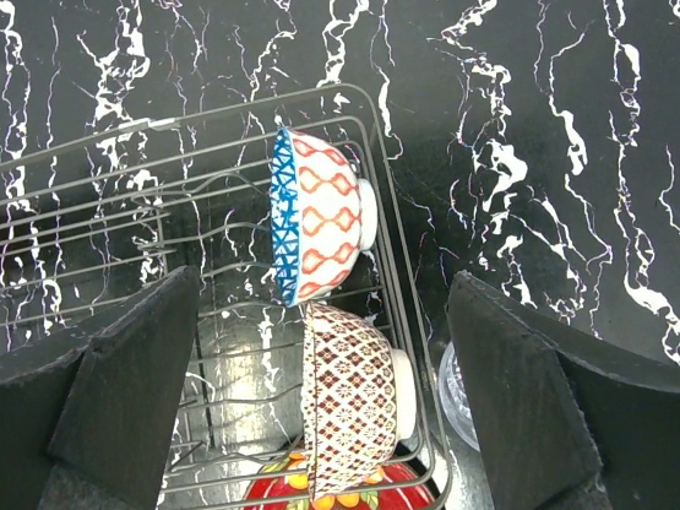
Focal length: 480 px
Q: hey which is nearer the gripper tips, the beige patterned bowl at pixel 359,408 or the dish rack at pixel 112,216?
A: Should be the beige patterned bowl.
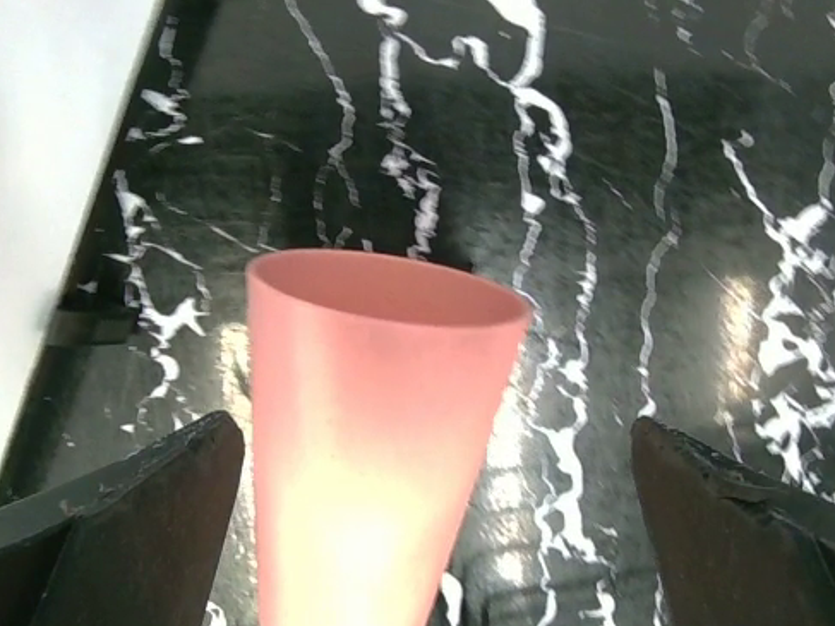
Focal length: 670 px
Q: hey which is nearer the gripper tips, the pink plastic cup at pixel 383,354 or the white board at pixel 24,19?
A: Should be the pink plastic cup.
